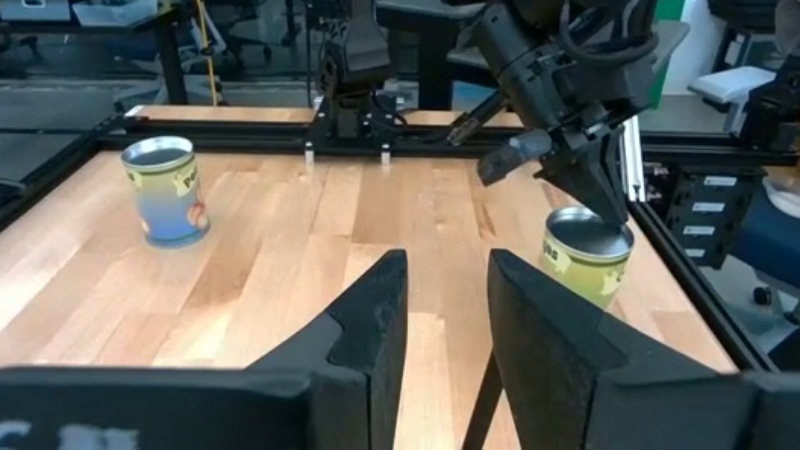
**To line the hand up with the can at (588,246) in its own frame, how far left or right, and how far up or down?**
right: 5.3 inches / down: 4.7 inches

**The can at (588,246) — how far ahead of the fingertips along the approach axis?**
approx. 9.5 inches

